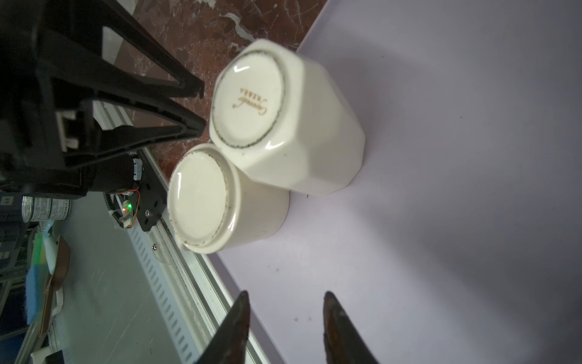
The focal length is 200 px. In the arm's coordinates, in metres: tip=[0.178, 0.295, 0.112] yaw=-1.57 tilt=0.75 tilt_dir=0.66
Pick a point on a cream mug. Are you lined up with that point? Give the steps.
Cream mug: pixel (285, 129)
Going straight down, the gripper lands at: (341, 256)
Error right in the picture ≈ 0.005 m, ignoring height (the point only appears left of the landing spot because of the viewpoint)
Error up in the picture ≈ 0.073 m
Picture right, in the arm's axes = (cos(yaw), sin(yaw)) = (cos(-1.57), sin(-1.57)) = (0.001, -1.000)
Picture up, in the arm's axes = (-sin(yaw), cos(yaw)) = (1.000, 0.001)
Move = error right × picture right + error up × picture up = 0.005 × (0.001, -1.000) + 0.073 × (1.000, 0.001) = (0.073, -0.005) m
Target = tip + move = (0.178, 0.295) + (0.073, -0.005) = (0.251, 0.290) m
Length of the move = √(0.073² + (-0.005)²) = 0.073 m
Lined up (within 0.02 m)? 0.073 ≥ 0.02, so no
